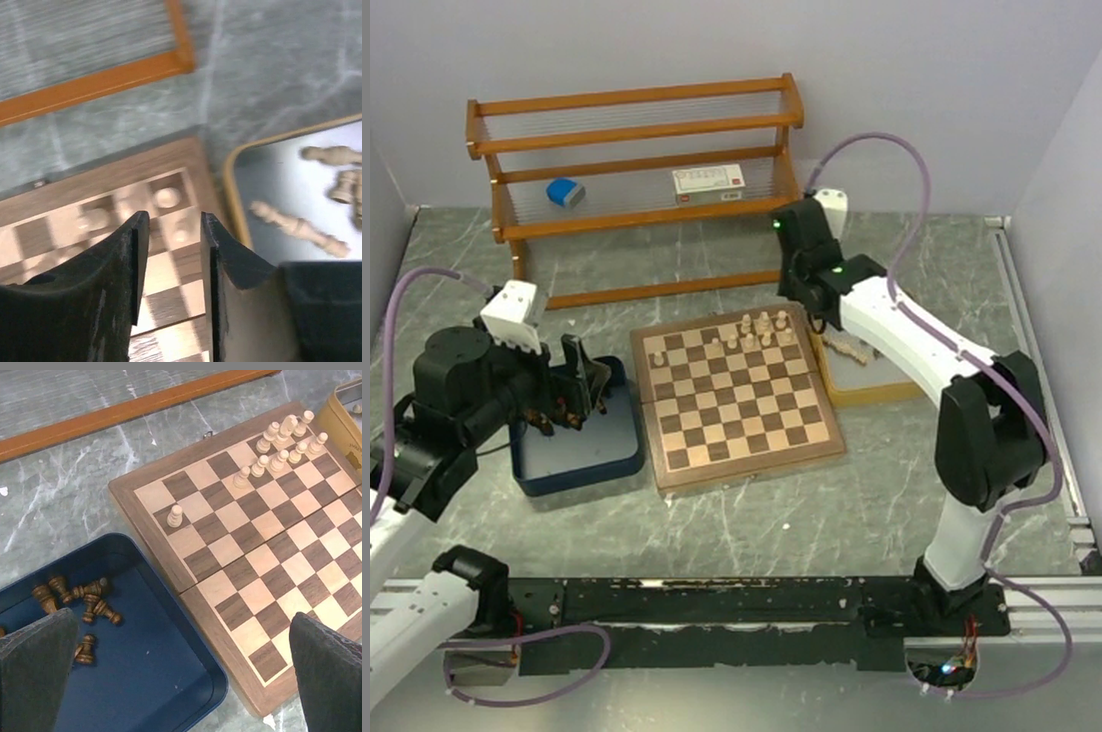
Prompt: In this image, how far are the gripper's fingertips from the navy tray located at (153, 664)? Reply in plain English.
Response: 9.0 inches.

